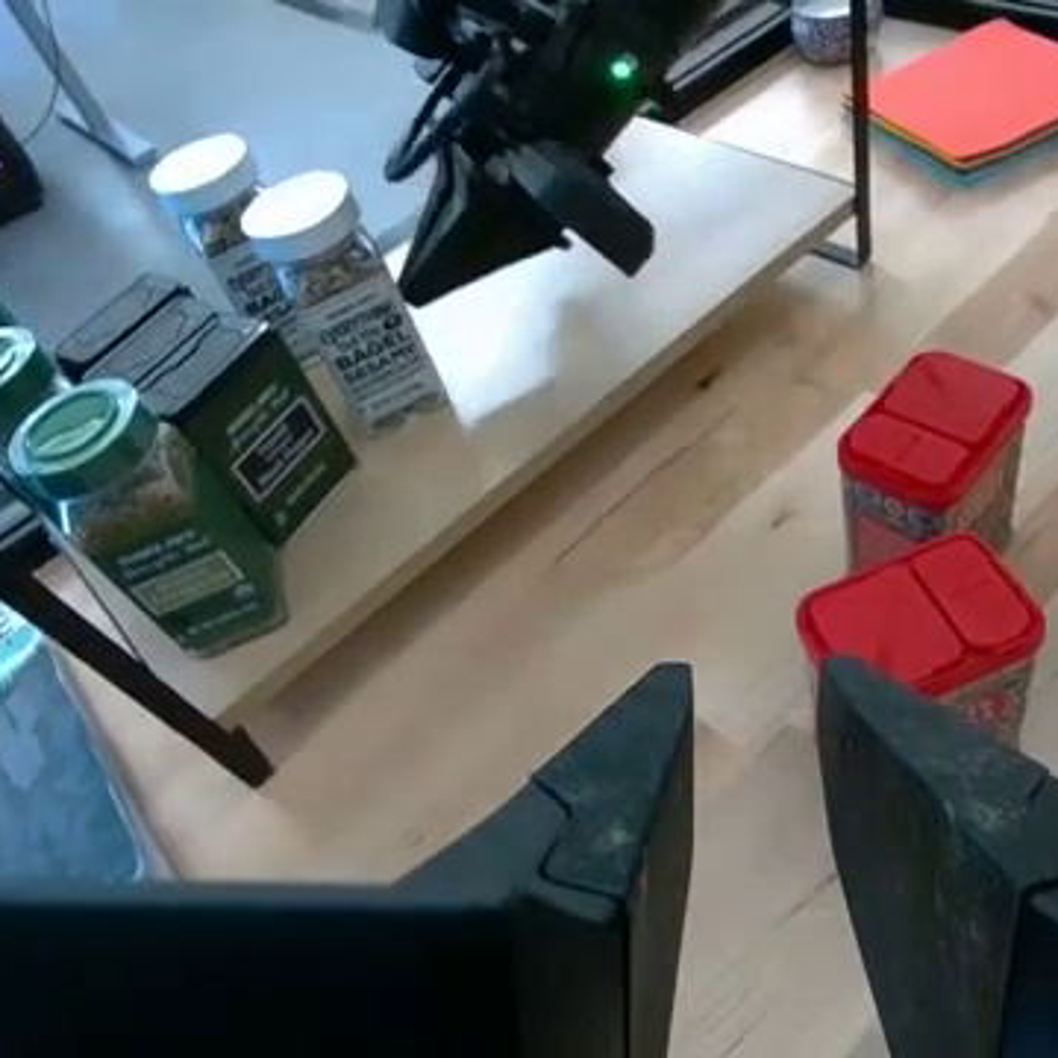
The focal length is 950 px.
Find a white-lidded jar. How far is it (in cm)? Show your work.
Location: (351, 333)
Edge pixels: (280, 183), (395, 424)
Size in pixels = sqrt((395 - 280)^2 + (424 - 183)^2) = 267 px
True size ≈ 11.3 cm
Depth = focal length * true size / size in pixels = 950 * 11.3 / 267 = 40.2 cm
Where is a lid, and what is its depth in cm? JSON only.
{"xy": [947, 412], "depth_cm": 33.3}
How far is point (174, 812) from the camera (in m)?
0.39
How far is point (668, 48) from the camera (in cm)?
38.4
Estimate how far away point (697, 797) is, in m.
0.35
